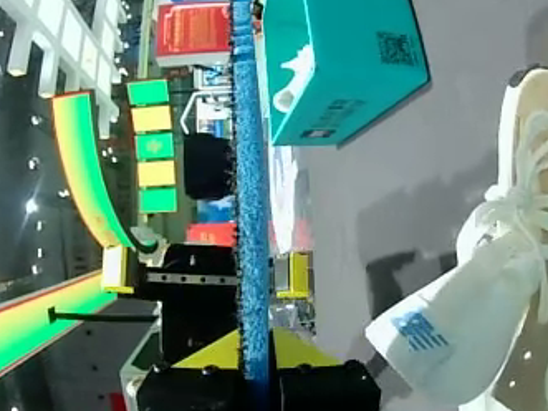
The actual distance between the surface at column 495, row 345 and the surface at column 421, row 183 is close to 30 cm.
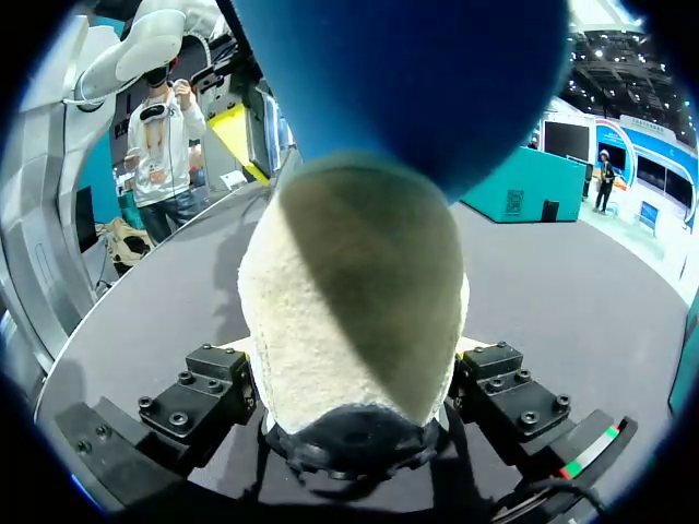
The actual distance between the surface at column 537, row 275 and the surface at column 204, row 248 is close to 45 cm.
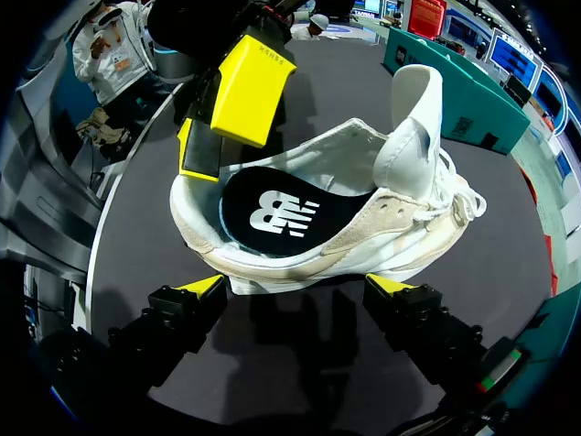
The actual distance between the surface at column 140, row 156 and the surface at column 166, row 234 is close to 22 cm.
